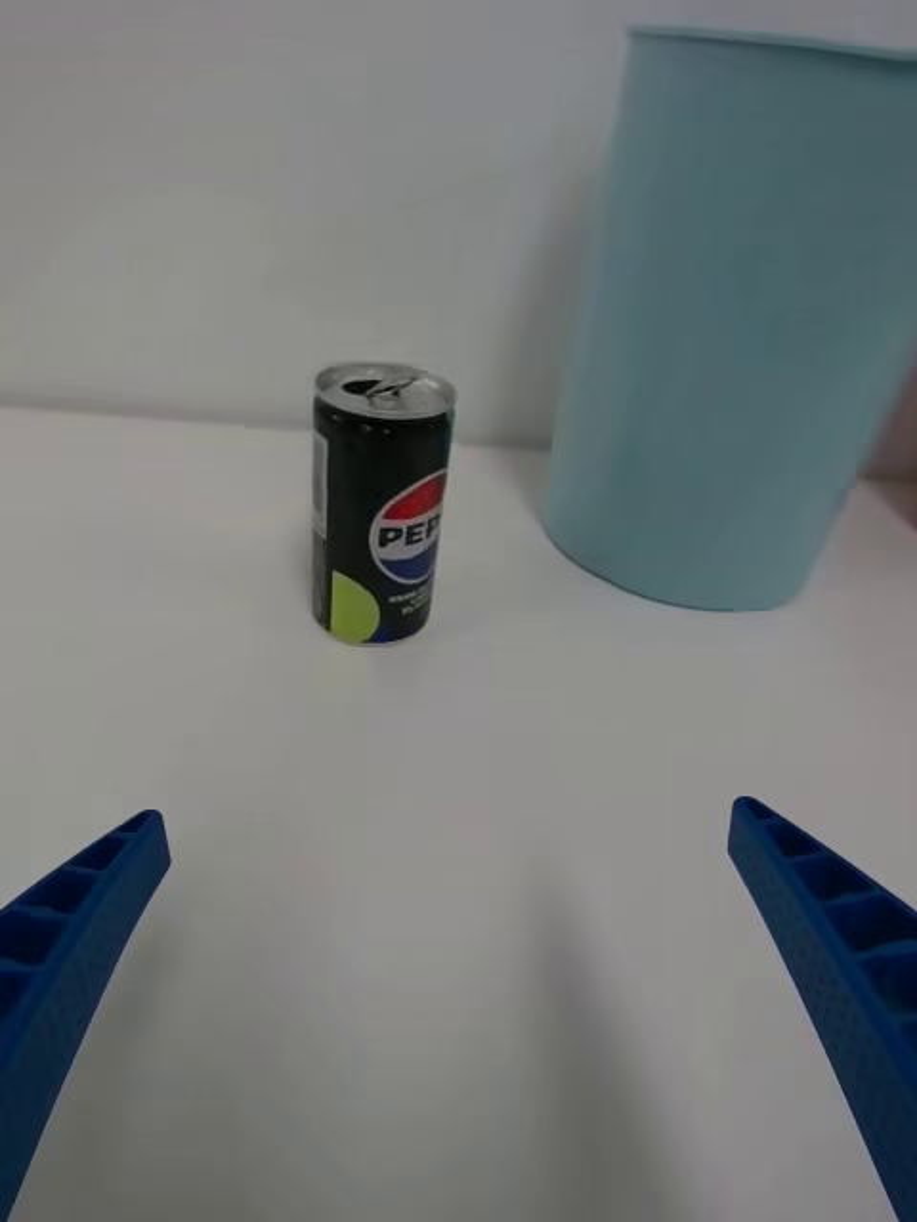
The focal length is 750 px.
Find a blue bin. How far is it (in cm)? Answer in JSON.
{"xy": [746, 323], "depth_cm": 29.0}
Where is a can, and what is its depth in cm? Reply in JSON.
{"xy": [384, 506], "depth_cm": 27.4}
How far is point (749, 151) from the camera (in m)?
0.260
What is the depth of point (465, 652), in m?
0.318
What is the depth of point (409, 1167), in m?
0.166
